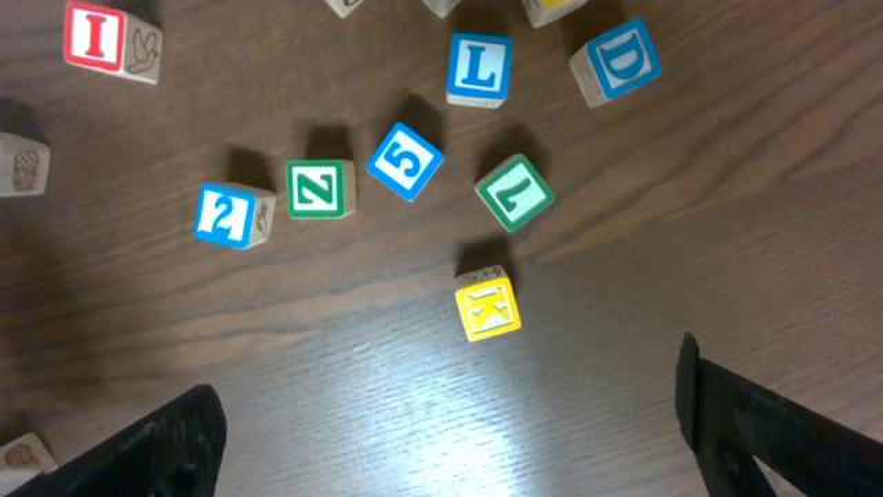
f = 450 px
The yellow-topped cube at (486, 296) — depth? roughly 241 millimetres
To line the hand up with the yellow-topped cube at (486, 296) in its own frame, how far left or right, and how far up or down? right: 26 millimetres and down: 53 millimetres
